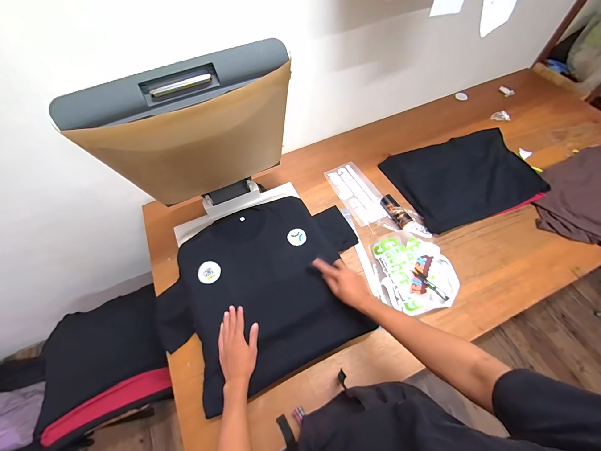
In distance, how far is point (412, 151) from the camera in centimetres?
105.6

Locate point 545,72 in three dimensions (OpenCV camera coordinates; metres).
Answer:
(1.219, -0.762, 1.283)

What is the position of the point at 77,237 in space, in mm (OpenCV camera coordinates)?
(-1325, 70, 1532)

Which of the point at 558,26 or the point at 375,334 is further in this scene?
the point at 558,26

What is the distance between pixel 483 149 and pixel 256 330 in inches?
42.36

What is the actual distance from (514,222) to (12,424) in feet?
7.926

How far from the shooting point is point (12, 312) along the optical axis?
145.5 cm

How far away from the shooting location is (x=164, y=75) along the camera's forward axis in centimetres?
44.3

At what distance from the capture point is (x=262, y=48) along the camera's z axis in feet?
1.553

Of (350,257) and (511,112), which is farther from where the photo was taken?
(511,112)

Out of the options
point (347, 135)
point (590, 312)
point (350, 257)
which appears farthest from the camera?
point (590, 312)

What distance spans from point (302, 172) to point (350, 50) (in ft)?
1.453

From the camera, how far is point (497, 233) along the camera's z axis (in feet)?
2.934

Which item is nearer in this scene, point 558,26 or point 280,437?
point 280,437

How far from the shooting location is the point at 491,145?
1.037 meters

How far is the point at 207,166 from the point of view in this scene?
0.688m

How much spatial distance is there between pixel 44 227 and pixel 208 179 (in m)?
1.357

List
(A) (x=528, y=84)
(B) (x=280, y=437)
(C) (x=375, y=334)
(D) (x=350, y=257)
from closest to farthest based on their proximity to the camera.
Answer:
(B) (x=280, y=437)
(C) (x=375, y=334)
(D) (x=350, y=257)
(A) (x=528, y=84)

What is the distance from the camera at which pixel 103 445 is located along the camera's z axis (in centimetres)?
120.3

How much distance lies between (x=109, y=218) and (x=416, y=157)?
1776 millimetres

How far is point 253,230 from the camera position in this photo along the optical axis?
0.795 metres

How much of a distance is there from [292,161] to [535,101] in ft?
3.811

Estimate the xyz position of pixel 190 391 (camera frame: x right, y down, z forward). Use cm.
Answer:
(-29.1, 44.1, 68.3)
